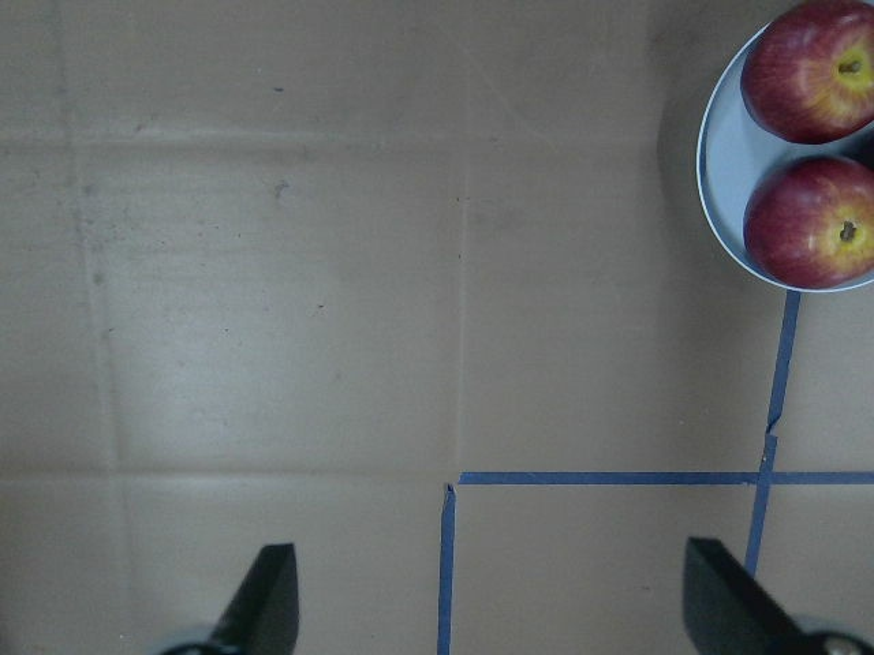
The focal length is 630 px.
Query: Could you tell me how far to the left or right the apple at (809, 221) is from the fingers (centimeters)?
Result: 19.8 cm right
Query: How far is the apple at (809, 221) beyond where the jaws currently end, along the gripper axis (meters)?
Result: approx. 0.216 m
